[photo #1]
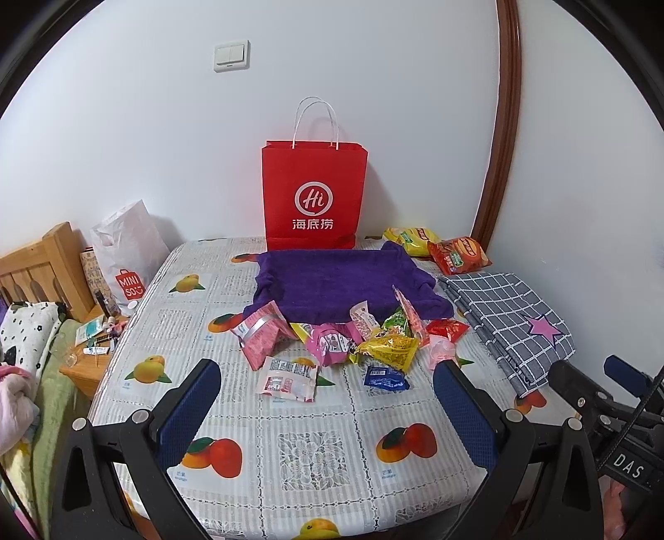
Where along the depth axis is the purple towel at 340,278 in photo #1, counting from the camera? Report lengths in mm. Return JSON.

{"answer_mm": 557}

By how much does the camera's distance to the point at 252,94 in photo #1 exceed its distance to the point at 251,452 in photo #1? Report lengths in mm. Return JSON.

{"answer_mm": 217}

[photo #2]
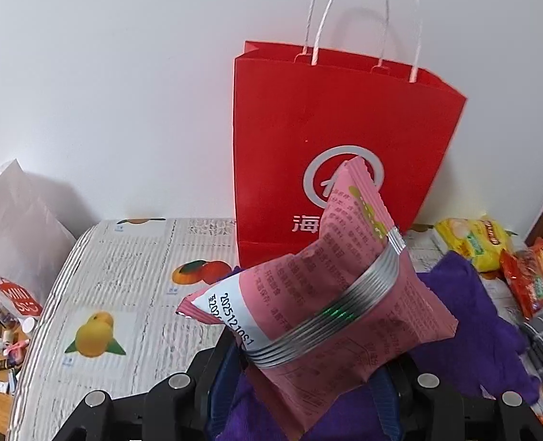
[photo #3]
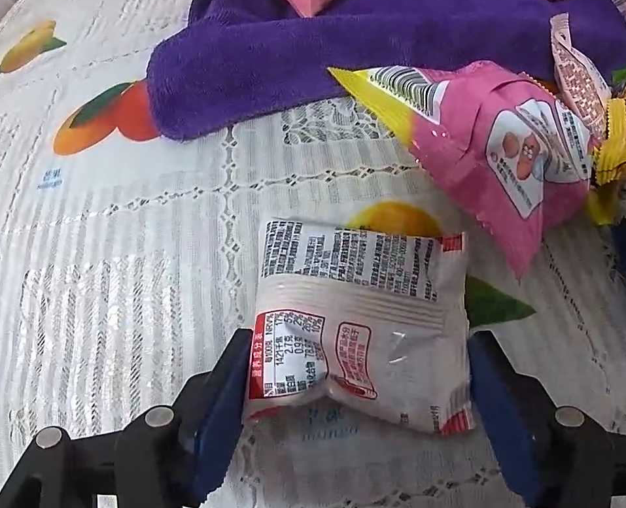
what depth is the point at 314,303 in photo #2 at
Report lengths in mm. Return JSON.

{"answer_mm": 81}

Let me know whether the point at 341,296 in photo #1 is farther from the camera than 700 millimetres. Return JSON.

{"answer": false}

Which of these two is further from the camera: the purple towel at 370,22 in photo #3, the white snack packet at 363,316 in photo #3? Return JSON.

{"answer": "purple towel"}

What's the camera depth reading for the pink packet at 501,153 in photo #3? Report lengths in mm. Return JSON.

{"answer_mm": 102}

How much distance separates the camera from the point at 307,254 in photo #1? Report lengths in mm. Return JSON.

{"answer_mm": 587}

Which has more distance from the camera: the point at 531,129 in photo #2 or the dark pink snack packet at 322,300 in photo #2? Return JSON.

{"answer": "point at 531,129 in photo #2"}

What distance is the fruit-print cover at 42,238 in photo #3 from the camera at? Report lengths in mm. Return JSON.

{"answer_mm": 154}

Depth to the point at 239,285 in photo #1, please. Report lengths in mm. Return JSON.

{"answer_mm": 522}

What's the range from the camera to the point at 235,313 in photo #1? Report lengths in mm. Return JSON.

{"answer_mm": 451}

